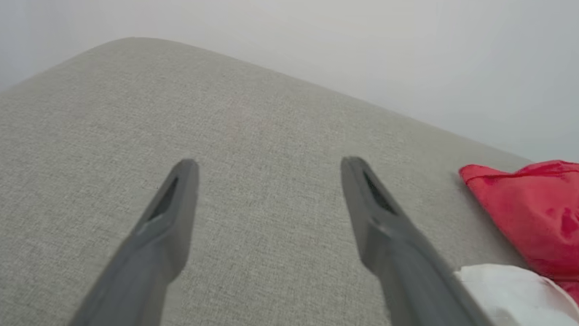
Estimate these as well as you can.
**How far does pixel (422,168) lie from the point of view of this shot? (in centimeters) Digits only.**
36.6

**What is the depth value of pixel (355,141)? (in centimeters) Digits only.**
37.3

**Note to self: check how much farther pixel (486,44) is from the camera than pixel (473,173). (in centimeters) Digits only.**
23.6

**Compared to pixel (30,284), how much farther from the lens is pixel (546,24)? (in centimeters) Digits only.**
35.0

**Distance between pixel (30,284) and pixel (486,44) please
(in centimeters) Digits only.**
65.8

